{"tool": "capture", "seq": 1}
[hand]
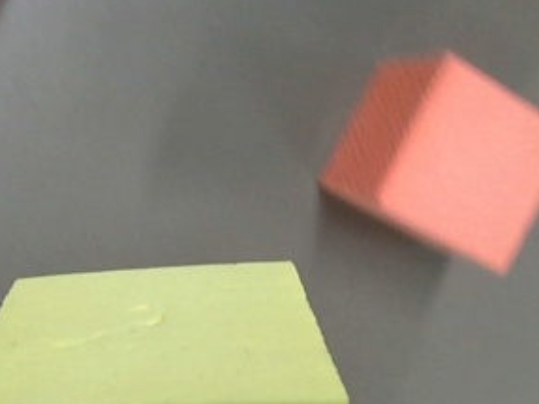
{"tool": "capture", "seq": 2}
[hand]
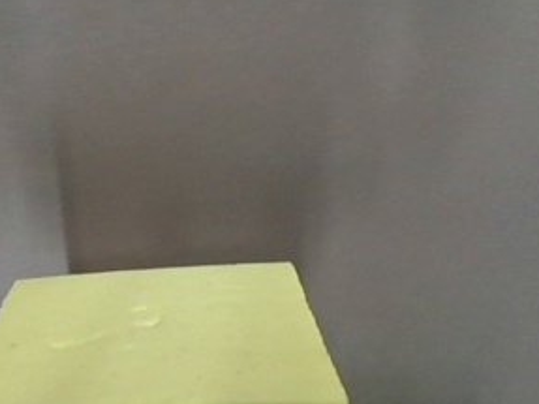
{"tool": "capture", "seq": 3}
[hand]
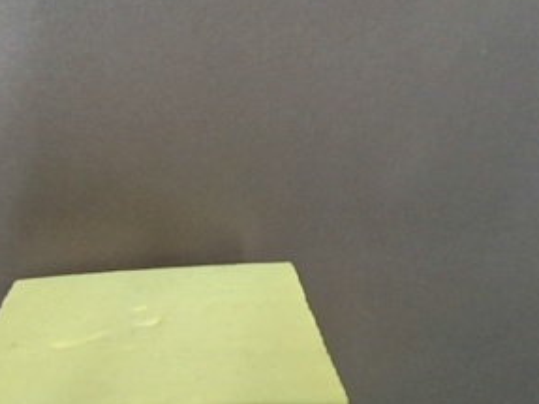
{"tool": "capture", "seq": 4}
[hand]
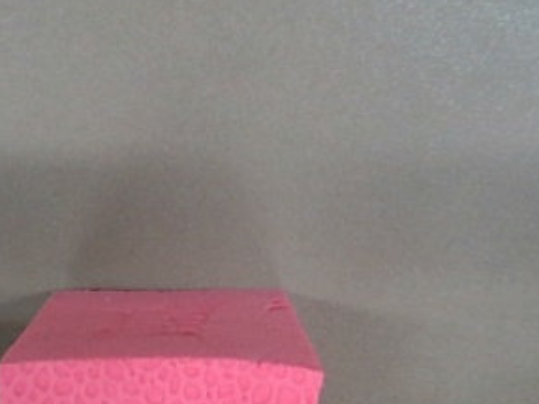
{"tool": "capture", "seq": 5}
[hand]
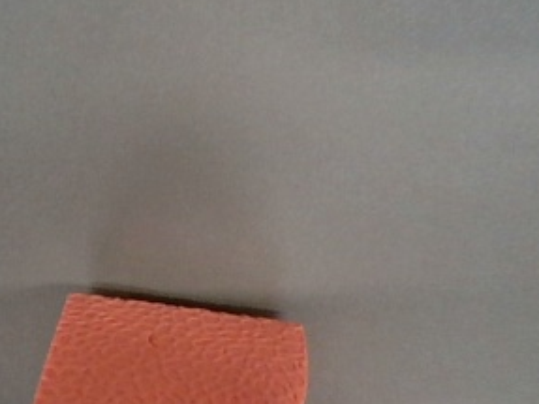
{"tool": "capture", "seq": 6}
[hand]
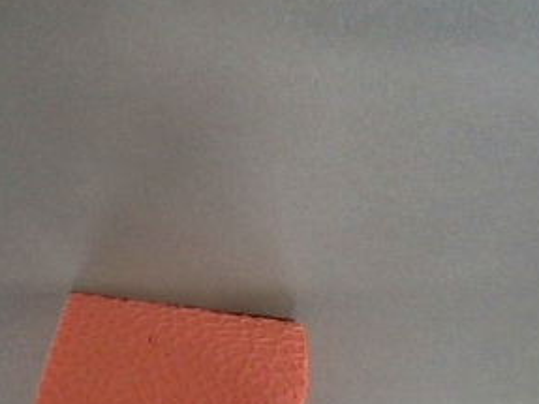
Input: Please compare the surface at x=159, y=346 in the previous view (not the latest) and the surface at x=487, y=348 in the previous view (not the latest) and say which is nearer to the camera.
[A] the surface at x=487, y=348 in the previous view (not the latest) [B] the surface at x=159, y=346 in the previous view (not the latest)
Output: B
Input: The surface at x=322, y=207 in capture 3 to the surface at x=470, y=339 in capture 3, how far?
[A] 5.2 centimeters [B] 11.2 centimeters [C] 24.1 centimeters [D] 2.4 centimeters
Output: A
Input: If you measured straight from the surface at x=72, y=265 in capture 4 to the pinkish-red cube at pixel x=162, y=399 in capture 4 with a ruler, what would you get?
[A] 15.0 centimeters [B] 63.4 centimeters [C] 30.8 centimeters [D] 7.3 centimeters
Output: D
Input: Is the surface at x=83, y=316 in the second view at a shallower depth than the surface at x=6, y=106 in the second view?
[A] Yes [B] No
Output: A
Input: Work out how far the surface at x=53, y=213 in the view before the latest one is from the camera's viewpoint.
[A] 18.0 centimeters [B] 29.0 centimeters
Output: A
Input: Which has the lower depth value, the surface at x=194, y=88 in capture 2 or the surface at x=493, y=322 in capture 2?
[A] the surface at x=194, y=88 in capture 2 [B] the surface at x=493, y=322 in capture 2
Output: A
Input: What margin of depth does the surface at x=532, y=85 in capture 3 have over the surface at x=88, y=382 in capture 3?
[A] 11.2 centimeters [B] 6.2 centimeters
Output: B
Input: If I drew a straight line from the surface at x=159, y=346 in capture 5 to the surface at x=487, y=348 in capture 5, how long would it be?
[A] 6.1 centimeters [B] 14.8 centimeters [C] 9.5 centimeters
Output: C
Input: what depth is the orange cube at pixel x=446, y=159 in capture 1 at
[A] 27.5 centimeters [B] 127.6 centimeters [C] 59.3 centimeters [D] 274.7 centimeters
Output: A
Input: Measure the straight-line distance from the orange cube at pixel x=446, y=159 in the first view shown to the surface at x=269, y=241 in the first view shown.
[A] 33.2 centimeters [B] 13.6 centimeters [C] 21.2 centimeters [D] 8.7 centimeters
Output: D
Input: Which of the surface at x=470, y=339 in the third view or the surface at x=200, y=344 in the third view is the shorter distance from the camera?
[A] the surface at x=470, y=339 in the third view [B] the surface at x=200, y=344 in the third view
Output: B
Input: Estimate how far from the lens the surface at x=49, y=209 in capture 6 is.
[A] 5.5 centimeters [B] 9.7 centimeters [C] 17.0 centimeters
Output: C
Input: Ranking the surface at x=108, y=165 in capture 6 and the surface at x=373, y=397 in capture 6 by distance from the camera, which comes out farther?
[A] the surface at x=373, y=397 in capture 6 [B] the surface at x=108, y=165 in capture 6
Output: A
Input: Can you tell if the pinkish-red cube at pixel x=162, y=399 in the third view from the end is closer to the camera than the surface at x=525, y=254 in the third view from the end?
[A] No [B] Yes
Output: B
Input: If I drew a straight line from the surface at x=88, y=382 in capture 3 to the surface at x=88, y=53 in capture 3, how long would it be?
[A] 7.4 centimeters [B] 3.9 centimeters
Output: A
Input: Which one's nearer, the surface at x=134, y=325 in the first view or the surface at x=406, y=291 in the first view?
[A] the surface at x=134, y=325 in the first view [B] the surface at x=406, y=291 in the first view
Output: A
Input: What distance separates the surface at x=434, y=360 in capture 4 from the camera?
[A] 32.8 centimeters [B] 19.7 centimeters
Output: B
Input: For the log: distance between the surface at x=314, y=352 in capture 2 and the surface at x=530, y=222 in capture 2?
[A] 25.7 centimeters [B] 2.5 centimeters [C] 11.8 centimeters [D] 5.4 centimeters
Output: C
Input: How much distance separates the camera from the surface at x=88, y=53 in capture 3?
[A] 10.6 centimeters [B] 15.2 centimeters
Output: B
